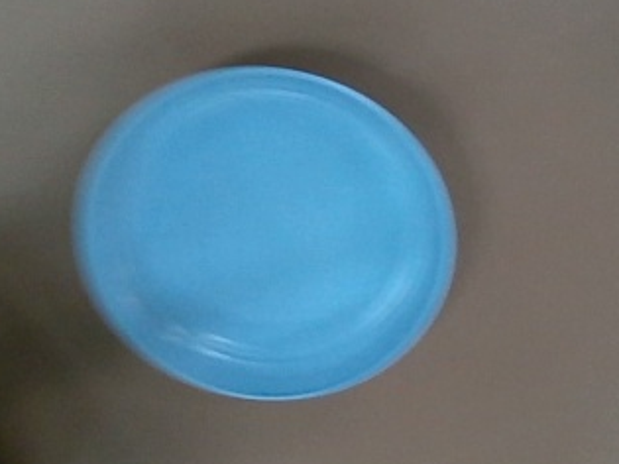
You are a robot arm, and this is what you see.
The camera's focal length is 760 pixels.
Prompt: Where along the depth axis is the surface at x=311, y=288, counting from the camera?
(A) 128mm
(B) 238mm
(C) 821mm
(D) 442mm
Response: D

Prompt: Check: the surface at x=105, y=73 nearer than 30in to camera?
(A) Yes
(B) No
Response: A

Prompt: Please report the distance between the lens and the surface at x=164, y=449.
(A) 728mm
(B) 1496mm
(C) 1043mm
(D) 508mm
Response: D

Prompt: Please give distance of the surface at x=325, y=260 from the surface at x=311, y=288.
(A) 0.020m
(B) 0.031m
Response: A

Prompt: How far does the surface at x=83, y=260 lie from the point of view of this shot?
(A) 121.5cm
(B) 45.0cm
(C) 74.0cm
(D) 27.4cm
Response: B

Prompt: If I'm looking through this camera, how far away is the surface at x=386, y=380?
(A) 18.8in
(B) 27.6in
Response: A

